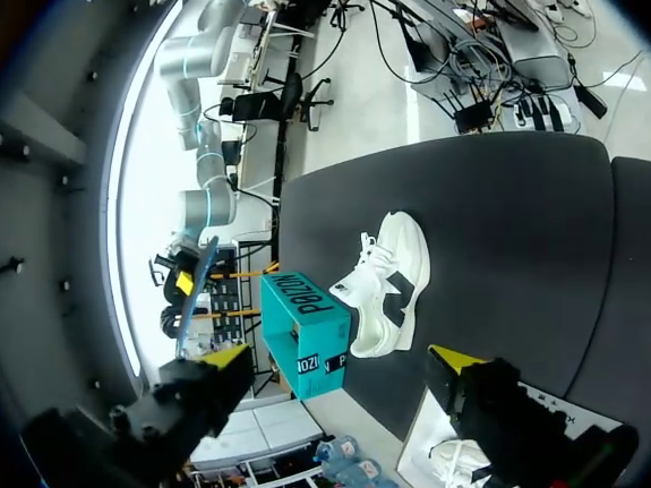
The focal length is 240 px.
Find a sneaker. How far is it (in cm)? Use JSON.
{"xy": [387, 282], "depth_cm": 41.5}
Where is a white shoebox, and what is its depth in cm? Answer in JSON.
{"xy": [433, 429], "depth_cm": 38.7}
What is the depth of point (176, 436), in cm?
4.3
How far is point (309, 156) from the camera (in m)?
2.54
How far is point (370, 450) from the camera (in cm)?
183.4
